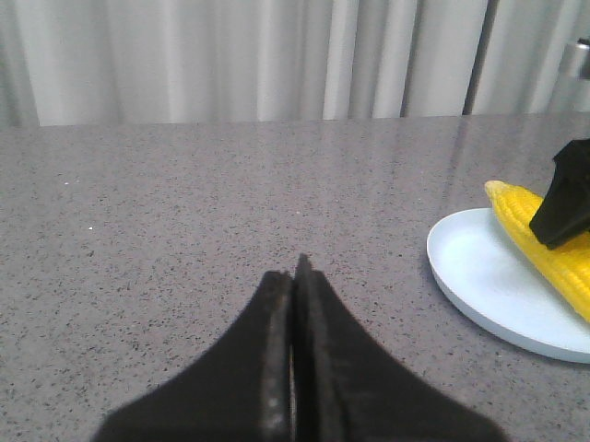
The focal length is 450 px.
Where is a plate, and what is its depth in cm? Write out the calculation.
Position in the image: (482, 272)
Opposite edges: (441, 220), (560, 359)
Apparent span = √((560 - 441)² + (359 - 220)²) = 183 px
Physical span ≈ 15.2 cm
Distance from the camera = focal length × physical span / apparent span = 450 × 15.2 / 183 = 37.4 cm
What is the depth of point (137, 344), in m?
0.305
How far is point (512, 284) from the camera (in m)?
0.374
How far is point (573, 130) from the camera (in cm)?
72.0
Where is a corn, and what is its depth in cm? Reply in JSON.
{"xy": [564, 264], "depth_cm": 34.6}
